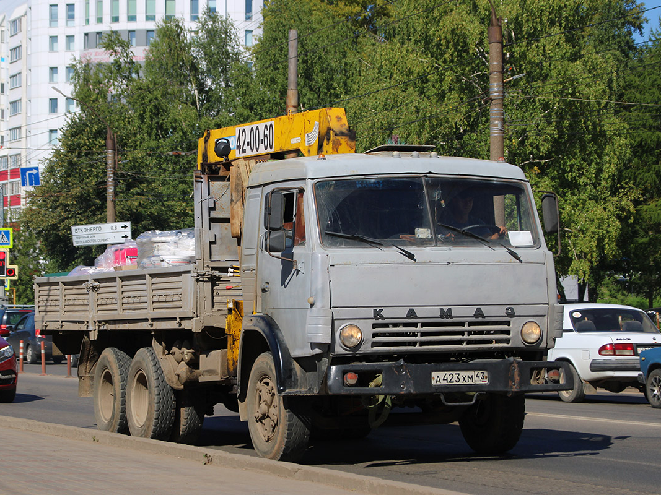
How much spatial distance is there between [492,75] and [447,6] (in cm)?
1837

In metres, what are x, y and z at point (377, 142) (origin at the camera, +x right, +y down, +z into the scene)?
(1.82, -4.07, 37.61)

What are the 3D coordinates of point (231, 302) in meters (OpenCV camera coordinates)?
(-0.96, 0.53, 9.42)

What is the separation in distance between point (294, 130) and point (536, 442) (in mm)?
4285

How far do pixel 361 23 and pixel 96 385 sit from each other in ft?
161

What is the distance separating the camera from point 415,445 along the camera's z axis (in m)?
10.5

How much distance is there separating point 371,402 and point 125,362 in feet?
15.0

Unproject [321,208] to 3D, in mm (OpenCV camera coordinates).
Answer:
(-78, -325, 8132)

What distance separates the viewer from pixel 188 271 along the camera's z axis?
9843mm

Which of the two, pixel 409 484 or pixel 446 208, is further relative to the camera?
pixel 446 208

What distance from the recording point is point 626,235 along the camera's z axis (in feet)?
159

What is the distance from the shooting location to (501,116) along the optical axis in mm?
18145

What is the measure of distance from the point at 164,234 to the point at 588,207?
27.2m

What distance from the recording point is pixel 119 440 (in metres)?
10.0

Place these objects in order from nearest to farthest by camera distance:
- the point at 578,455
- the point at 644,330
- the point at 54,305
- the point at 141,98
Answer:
1. the point at 578,455
2. the point at 54,305
3. the point at 644,330
4. the point at 141,98

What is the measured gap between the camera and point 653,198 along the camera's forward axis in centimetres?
5079

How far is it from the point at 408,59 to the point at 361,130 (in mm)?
3742

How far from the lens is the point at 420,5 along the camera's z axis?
36897mm

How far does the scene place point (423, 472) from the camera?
8341 millimetres

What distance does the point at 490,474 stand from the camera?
8.16 meters

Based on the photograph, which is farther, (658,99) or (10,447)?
(658,99)

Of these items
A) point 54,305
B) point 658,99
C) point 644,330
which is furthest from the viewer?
point 658,99
